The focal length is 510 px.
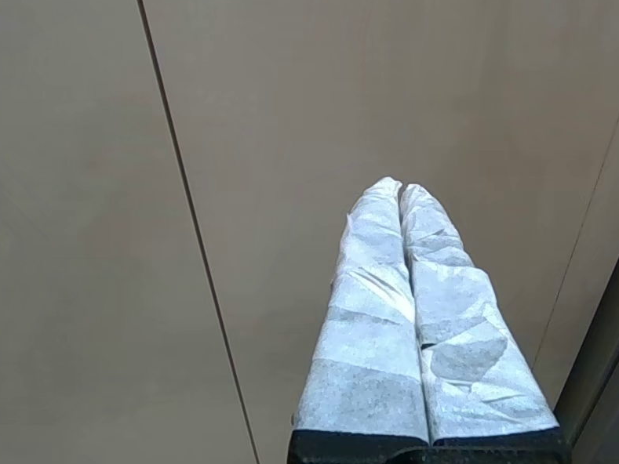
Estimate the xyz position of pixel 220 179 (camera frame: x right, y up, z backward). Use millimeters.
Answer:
(-80, 48, -471)

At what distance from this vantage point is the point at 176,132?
1.443 ft

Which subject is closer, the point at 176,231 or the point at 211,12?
the point at 211,12

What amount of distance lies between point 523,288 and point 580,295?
80mm

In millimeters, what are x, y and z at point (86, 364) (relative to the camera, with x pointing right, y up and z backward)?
(-273, -164, -653)

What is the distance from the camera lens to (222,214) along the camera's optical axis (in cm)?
49.6

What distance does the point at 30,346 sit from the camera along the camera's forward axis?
0.627 m

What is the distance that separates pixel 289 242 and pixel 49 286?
0.852 ft

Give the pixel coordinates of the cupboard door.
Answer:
[399, 97]

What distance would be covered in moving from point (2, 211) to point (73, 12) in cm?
21.4

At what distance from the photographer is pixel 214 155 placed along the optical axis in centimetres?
45.5

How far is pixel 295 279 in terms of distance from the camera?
55.5 cm

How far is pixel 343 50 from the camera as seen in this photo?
39.5cm

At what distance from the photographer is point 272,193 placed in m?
0.482

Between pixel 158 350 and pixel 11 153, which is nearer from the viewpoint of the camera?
pixel 11 153

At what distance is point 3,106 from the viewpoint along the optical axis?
42.8 centimetres

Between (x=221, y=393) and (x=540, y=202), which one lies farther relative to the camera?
(x=221, y=393)

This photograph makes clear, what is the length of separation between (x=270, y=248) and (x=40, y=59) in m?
0.252
